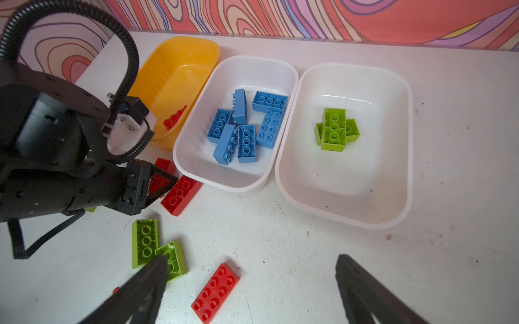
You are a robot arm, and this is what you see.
From the camera's viewpoint, is the red plastic brick at pixel (x=206, y=305) to the left of the gripper?
yes
Tell me whether the red plastic brick at pixel (x=206, y=305) needs to go down or up in the image to reach the red lego at pixel (x=163, y=181).
up
Along the gripper's pointing axis, does a displacement of 340 mm bring the fingertips beyond the plane level with the blue lego at pixel (x=224, y=151)?
yes
In terms of horizontal position, does the gripper sit left of the red lego at pixel (x=163, y=181)?
no
Is the blue lego at pixel (x=224, y=151) left or right of the fingertips from this viewpoint?
left
If the robot picked up the red plastic brick at pixel (x=206, y=305) and carried it over to the blue lego at pixel (x=224, y=151), would it move up or down in the image?
up
